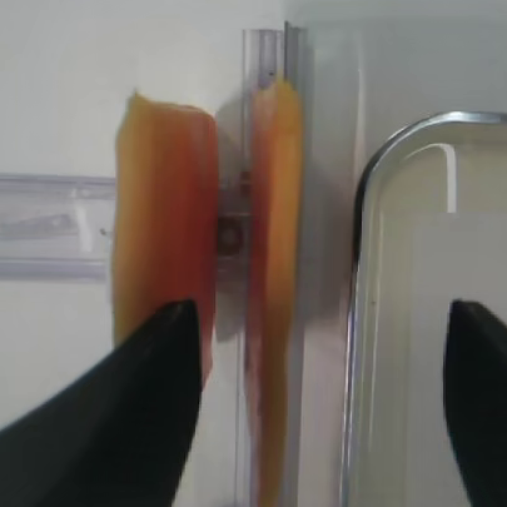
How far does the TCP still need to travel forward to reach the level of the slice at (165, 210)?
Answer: 8 mm or so.
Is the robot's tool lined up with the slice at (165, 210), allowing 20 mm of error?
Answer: no
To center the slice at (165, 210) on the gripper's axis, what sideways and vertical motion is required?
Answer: Move the gripper 31 mm to the left and 21 mm up.
